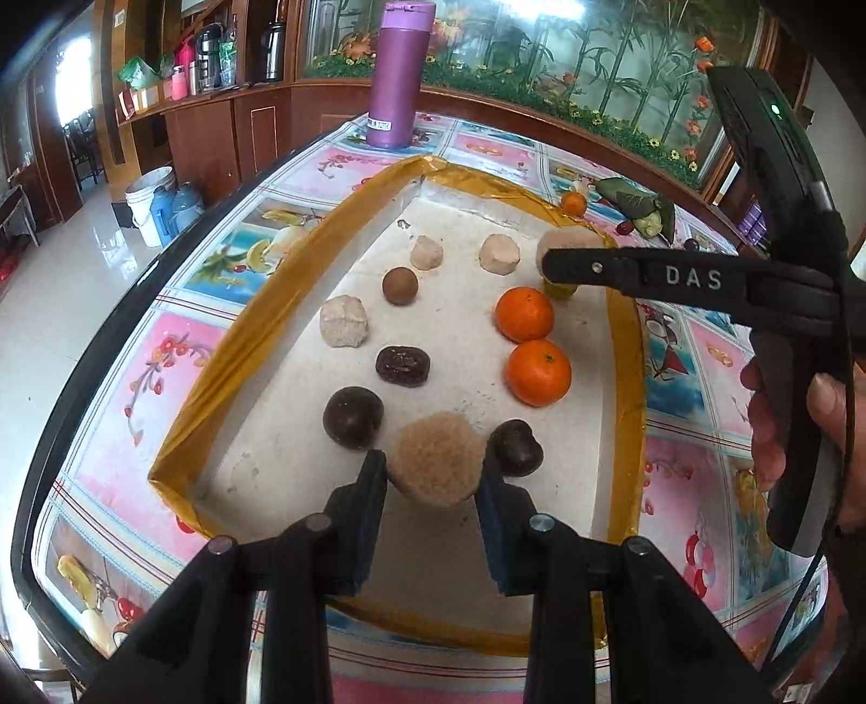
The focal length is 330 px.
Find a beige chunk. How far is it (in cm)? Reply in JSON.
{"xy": [500, 253], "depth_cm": 22.5}
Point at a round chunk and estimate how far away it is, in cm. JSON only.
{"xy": [437, 458], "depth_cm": 9.6}
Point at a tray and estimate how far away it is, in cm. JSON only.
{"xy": [248, 460], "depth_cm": 13.2}
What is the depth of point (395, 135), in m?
0.347
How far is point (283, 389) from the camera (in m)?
0.155
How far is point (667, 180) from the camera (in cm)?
90.3
